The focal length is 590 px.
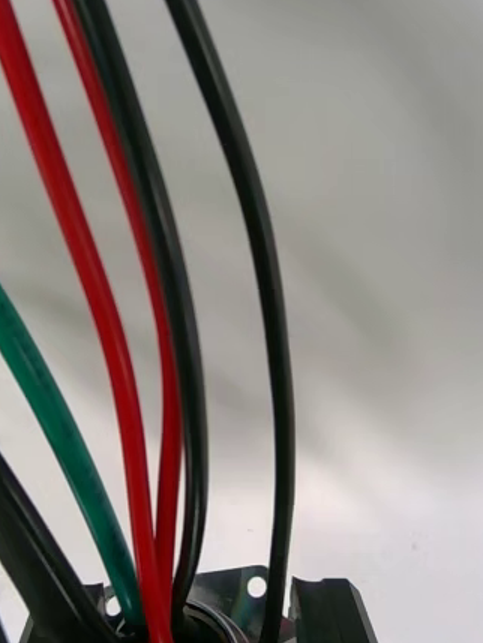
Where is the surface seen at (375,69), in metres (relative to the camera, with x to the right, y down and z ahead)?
(0.026, -0.050, 0.118)

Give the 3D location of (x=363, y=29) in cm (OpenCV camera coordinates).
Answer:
(2.3, -5.6, 11.5)

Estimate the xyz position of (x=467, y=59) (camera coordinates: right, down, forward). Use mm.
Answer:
(43, -50, 114)

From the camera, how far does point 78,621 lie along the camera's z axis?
2.99 inches

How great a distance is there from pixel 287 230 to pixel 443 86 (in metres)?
0.042

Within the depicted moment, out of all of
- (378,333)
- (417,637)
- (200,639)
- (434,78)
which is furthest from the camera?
(417,637)

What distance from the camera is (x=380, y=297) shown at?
13.9cm

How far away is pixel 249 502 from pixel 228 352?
5.1cm

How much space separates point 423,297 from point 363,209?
2.5 cm

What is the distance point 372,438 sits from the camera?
157 mm

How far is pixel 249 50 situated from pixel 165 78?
0.019m

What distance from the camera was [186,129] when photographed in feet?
0.423

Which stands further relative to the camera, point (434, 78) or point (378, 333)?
point (378, 333)

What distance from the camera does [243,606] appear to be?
0.101 m

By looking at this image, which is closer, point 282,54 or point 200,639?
point 200,639

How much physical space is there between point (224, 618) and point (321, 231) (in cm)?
8.2

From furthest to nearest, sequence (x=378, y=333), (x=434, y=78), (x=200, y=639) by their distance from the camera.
(x=378, y=333) → (x=434, y=78) → (x=200, y=639)

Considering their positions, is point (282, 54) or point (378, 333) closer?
point (282, 54)

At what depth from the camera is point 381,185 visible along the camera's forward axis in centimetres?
12.8

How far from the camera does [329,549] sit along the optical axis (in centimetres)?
17.6

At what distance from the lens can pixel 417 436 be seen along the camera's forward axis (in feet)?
0.507

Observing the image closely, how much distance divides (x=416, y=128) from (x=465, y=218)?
2.2 cm

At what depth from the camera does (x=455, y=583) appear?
0.174 meters
